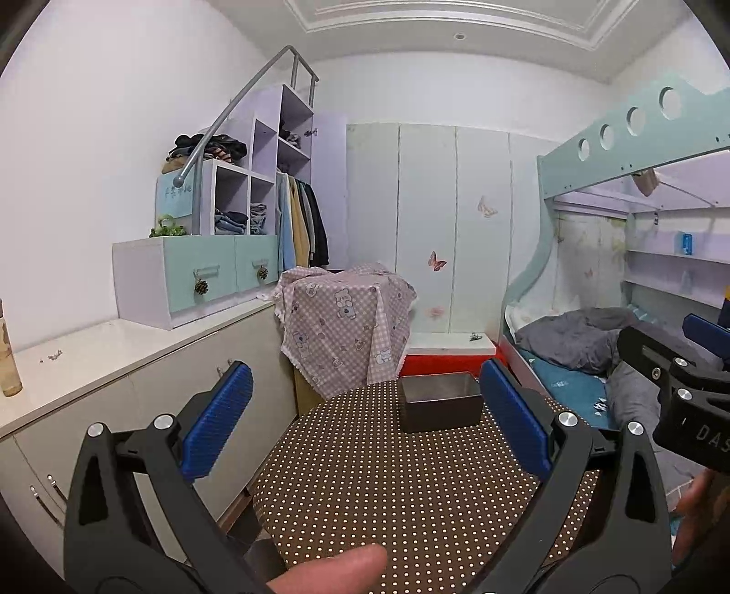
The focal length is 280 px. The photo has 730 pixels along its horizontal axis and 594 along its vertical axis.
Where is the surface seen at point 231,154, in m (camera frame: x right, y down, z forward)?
(-0.577, -0.547, 1.021)

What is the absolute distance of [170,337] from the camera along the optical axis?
66.8 centimetres

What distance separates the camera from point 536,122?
156.3 centimetres

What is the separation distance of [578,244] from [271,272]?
2047 mm

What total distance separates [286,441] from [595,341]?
1.379m

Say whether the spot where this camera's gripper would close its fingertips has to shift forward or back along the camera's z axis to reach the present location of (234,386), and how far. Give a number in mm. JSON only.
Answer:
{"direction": "back", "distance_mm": 36}

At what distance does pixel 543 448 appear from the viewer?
57 millimetres

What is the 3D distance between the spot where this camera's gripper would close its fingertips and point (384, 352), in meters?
1.051

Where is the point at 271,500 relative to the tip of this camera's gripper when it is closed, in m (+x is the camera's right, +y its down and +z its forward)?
(-0.122, 0.245, 0.137)

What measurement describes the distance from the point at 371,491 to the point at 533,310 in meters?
1.830

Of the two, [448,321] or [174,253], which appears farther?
[448,321]

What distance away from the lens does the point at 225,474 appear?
745 millimetres

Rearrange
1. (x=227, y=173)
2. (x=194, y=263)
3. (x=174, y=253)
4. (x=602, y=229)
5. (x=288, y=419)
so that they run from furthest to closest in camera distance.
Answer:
(x=602, y=229), (x=288, y=419), (x=227, y=173), (x=194, y=263), (x=174, y=253)

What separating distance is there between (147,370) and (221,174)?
0.835 metres

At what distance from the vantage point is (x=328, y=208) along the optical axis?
182.0 centimetres

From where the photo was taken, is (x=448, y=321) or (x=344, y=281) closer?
(x=344, y=281)

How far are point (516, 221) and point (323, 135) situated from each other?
4.765ft

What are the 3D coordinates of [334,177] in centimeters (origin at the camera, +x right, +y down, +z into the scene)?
(-21.4, -70.3, 178.7)

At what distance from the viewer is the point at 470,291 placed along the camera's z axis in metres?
1.827

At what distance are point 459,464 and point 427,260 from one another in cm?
159.3

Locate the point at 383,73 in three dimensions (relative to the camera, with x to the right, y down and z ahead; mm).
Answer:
(130, -1577, 1709)

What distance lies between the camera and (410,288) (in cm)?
175.8

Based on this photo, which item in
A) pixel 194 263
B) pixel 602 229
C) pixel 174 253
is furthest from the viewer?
pixel 602 229

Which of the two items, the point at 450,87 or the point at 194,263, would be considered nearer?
the point at 194,263

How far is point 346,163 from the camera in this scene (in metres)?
1.831

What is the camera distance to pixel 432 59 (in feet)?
5.338

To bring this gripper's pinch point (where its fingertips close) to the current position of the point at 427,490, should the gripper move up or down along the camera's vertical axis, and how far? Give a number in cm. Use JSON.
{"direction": "down", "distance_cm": 24.3}
